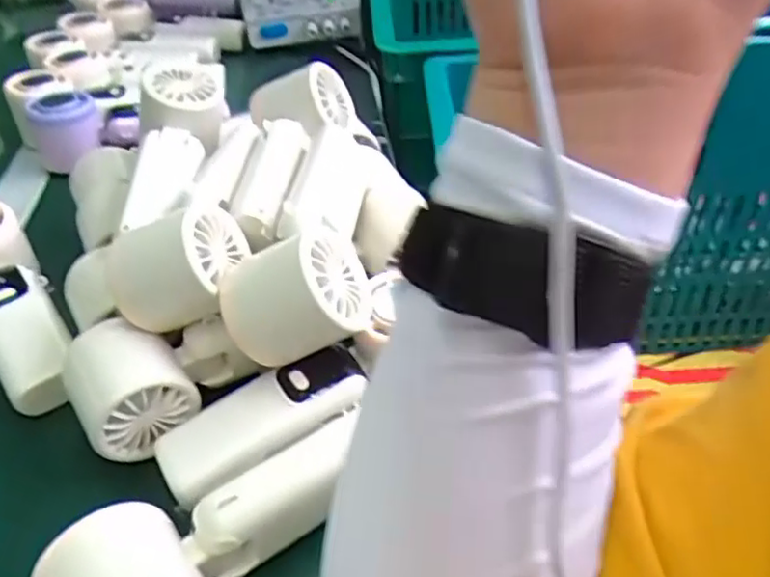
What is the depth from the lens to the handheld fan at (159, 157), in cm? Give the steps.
Opposite edges: (171, 59), (146, 224)
Real size across the view ≈ 11.1 cm
Size in the image = √((171 - 146)² + (224 - 59)²) = 167 px
Focal length ≈ 650 px
Distance = focal length · real size / size in the image = 650 · 11.1 / 167 = 43.2 cm
